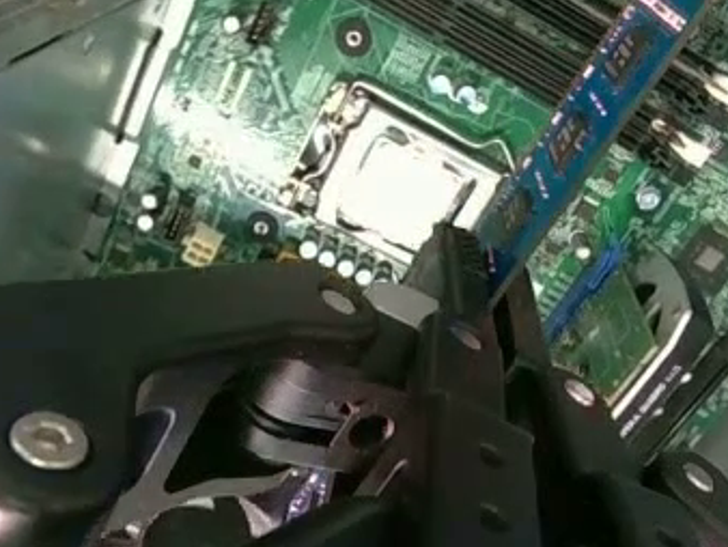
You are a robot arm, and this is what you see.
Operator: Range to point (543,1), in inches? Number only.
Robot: 10
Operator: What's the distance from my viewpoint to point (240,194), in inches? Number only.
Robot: 12
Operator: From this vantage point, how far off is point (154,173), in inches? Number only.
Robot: 12
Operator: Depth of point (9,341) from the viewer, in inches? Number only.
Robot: 3
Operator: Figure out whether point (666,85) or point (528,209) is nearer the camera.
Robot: point (528,209)
